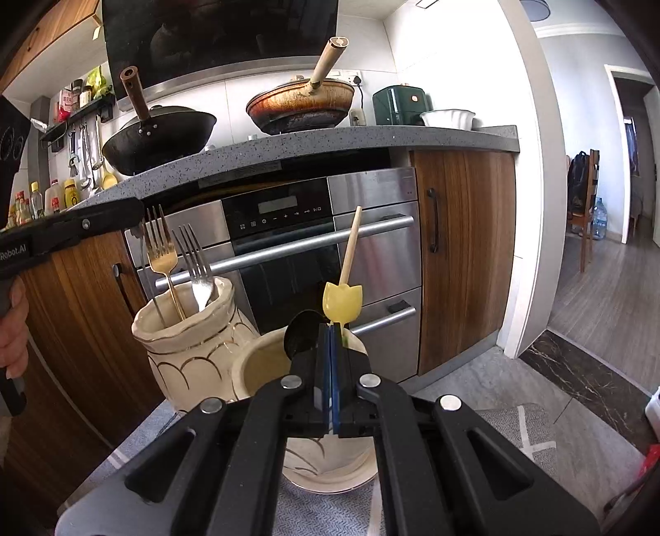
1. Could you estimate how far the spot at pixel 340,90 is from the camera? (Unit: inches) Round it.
approx. 22 inches
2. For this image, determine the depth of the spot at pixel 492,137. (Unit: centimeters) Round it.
approx. 50 centimeters
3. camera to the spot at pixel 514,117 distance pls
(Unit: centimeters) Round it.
approx. 51 centimeters
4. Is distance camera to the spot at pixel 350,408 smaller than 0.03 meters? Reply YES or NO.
NO
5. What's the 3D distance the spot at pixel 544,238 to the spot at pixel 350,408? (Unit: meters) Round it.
approx. 0.87 meters
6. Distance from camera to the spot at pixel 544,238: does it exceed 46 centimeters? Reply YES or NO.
YES
